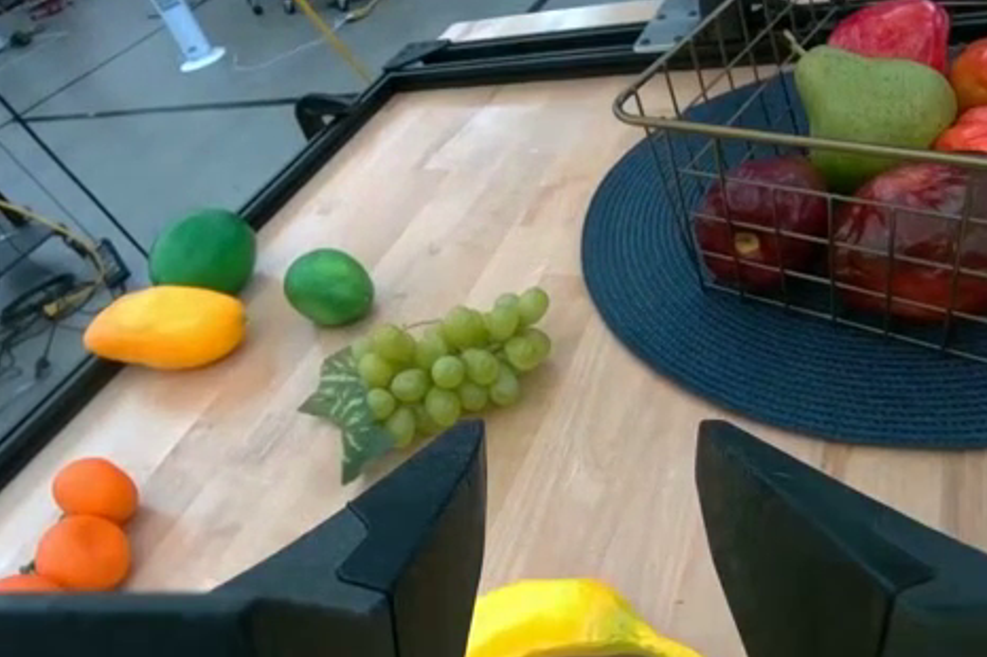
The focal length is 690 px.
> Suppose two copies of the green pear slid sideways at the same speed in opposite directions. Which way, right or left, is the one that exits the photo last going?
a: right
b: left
b
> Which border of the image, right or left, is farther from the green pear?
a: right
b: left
b
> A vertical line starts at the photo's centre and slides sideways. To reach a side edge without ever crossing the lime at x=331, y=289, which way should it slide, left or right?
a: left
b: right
b
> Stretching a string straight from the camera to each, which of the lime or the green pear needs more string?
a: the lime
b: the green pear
a
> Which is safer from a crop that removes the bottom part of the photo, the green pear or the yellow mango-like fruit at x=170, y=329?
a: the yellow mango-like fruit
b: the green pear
b
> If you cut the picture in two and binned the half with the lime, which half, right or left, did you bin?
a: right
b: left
b
